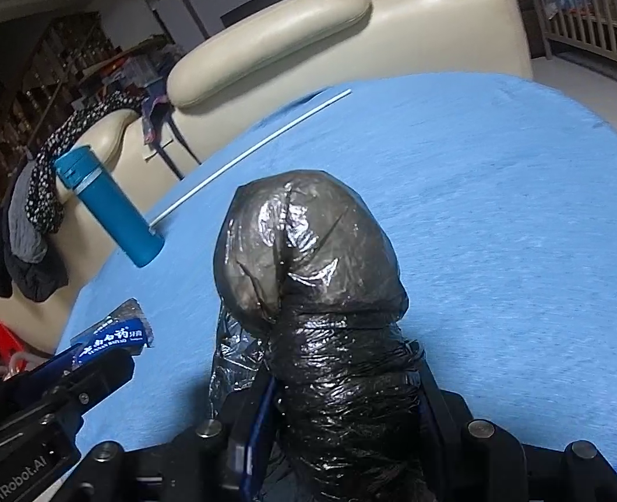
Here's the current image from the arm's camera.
Query: Pixel (117,497) vs pixel (60,287): is the first one farther from the camera? True or false?
Result: False
Query: I need the actual distance from pixel (60,287) to pixel (94,122), not the on-screen one. (in mm) Roughly is fine. Leave out the unit.
Result: 669
Query: Camera-to-pixel (61,285) range (mm)? Roughly is fine. Leave out the unit.
Result: 1153
Query: Given pixel (94,122) and pixel (68,178), return the one closer to the camera.
Result: pixel (68,178)
Query: How far would I have to move to get from pixel (68,178) to pixel (117,497) in a straight line (mm)? Roughly is fine. Leave out the unit.
Result: 518
Query: Check: pixel (601,118) nearer than 200 mm to camera? True or false?
Result: False
Query: What's the camera depth reading for pixel (150,35) (mm)? Roughly is fine. Leave out the unit.
Result: 3741
Query: Any idea how far pixel (601,118) is from pixel (150,35) (mm)? Roughly is fine. Leave out the unit.
Result: 4980
